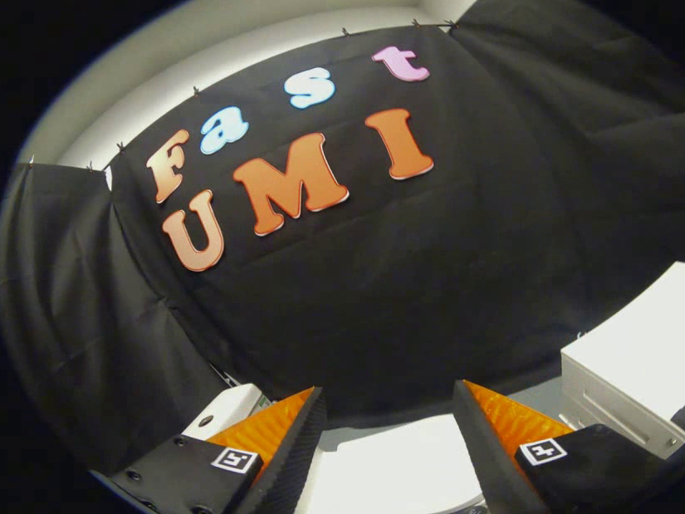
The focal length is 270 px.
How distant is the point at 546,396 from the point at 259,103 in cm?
201.8

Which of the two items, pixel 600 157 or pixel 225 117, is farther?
pixel 225 117

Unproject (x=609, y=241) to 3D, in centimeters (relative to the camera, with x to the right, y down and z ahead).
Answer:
(113.0, -12.1, 74.6)

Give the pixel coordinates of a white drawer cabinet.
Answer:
(645, 369)

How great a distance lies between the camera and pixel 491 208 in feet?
2.968

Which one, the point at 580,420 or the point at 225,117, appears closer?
the point at 580,420

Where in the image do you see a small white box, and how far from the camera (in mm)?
(226, 409), 485 mm

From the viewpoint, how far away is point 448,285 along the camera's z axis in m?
0.955

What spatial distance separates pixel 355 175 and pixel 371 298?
52.7 cm

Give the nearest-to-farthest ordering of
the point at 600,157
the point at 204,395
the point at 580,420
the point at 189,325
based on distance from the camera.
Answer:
1. the point at 580,420
2. the point at 600,157
3. the point at 204,395
4. the point at 189,325

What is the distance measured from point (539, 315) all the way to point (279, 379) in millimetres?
1226

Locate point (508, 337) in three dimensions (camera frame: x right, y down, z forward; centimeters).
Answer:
(68.6, 38.0, 93.6)

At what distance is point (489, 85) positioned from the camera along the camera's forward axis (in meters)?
0.868

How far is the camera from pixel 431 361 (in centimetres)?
101.1

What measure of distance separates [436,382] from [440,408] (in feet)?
0.664

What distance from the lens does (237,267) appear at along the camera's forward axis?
1068 mm

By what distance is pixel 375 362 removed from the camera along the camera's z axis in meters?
1.049

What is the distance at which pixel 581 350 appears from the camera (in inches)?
12.90

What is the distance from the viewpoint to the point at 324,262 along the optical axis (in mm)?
1001

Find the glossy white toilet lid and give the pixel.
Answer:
[388, 473]
